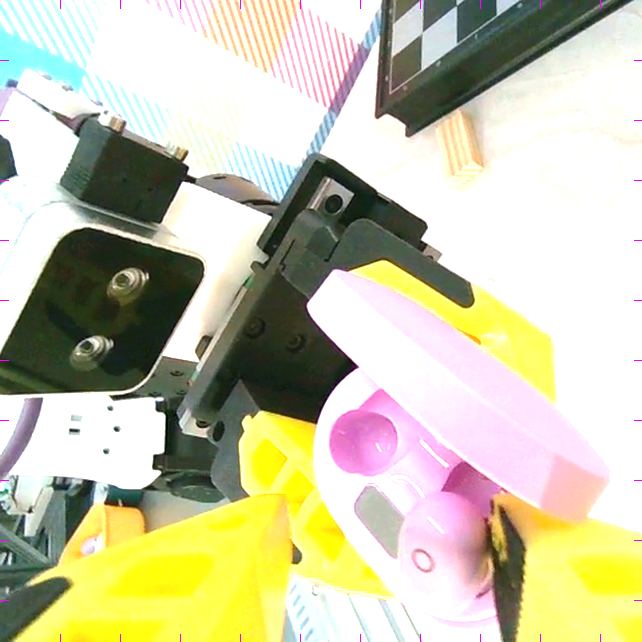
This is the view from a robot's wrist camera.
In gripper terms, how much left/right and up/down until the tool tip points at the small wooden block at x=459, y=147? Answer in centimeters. right: 6.1; up: 1.1
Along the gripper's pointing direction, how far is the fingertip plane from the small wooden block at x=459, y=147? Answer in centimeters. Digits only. 38.4
